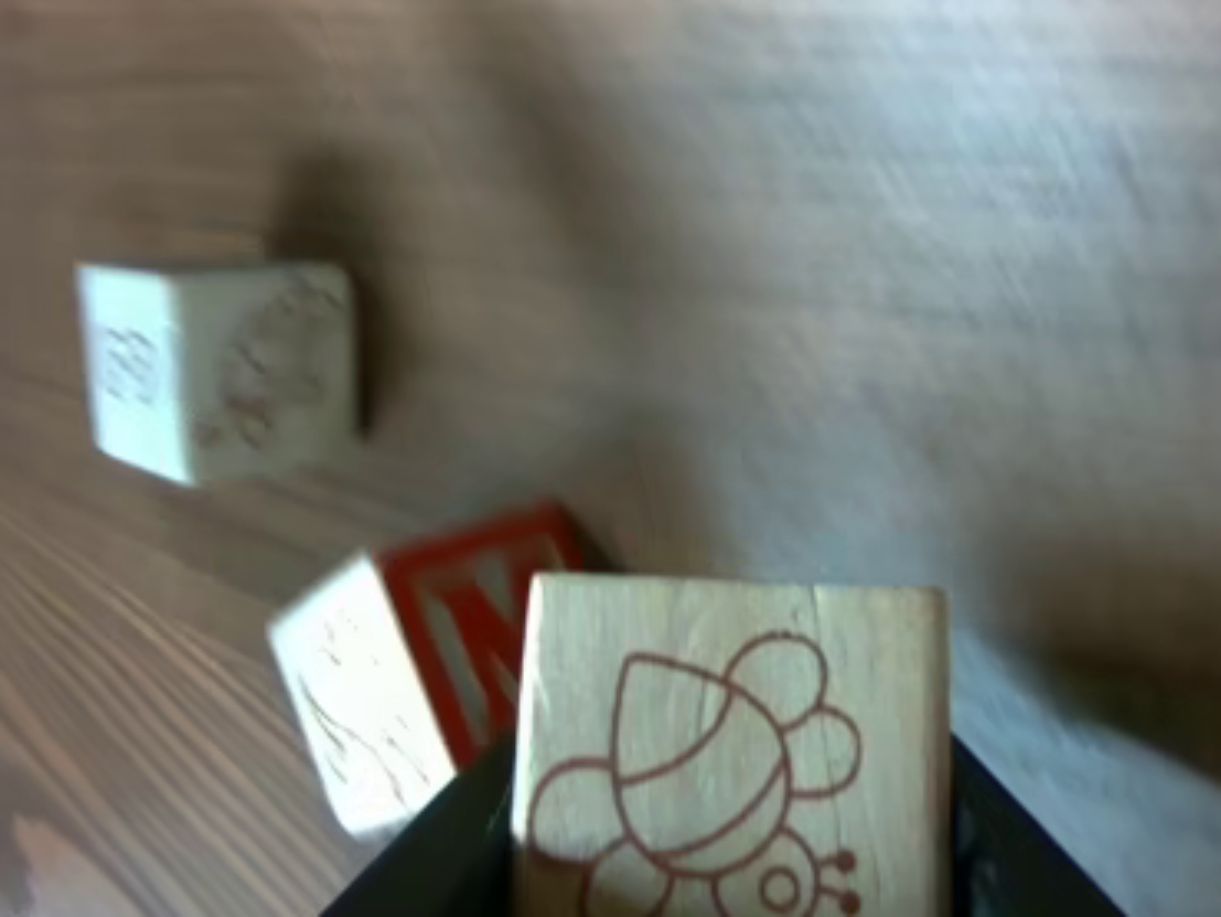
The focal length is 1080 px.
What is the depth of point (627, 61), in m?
0.129
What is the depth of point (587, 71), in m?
0.133
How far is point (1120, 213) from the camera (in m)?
0.096
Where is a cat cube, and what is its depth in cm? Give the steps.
Pixel: (223, 349)
Edge pixels: (92, 376), (356, 372)
Apparent size = √((356 − 92)² + (376 − 372)²) = 264 px
Actual size ≈ 3.9 cm
Distance = focal length × actual size ÷ apparent size = 1080 × 3.9 ÷ 264 = 16.0 cm
